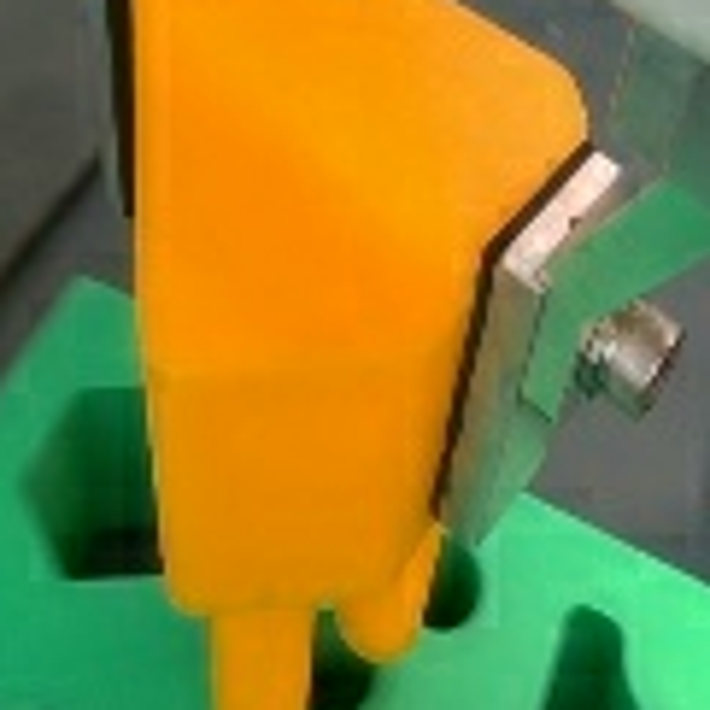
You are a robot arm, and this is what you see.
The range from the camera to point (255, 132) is 123 millimeters.
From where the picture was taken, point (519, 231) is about 119 millimeters away.
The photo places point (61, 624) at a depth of 209 millimeters.
